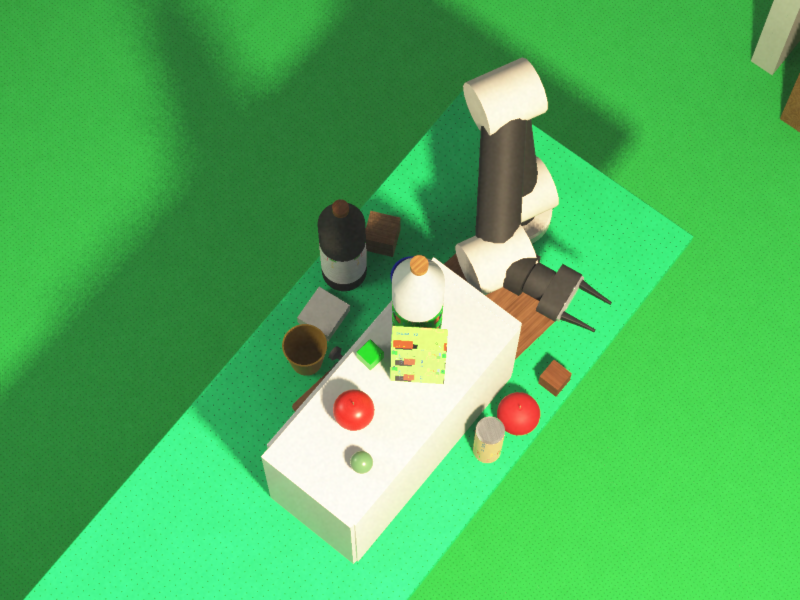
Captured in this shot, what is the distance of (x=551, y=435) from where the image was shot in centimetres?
421.9

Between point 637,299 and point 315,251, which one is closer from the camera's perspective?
point 637,299

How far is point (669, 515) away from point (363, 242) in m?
1.085

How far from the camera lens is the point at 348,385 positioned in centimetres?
332.3

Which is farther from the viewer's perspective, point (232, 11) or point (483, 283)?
point (232, 11)

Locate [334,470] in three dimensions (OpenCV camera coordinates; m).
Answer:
(-0.113, 0.294, 3.269)

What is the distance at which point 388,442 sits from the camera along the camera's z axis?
129.42 inches

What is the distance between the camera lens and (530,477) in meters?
4.184

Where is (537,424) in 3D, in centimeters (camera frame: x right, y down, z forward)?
(25.8, 23.3, 355.3)

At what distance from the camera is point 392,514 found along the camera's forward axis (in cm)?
348.3

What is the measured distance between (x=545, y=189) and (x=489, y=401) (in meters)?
0.416

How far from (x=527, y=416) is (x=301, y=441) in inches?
18.56

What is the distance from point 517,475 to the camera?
418.6cm

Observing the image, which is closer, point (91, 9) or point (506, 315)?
point (506, 315)

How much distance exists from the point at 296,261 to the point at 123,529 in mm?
1029

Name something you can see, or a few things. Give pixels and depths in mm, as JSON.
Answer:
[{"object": "cube", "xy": [554, 378], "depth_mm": 3577}, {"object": "cup", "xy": [305, 348], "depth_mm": 3637}]

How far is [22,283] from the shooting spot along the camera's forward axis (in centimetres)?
434.0

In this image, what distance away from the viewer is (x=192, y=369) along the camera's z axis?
4.269 m
